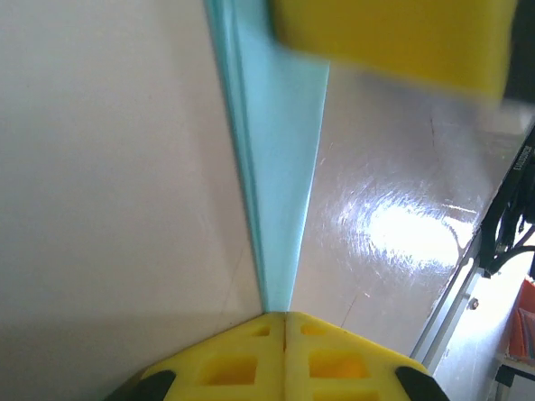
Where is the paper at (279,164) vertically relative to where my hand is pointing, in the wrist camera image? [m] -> 0.044 m up
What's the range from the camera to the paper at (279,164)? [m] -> About 0.081 m
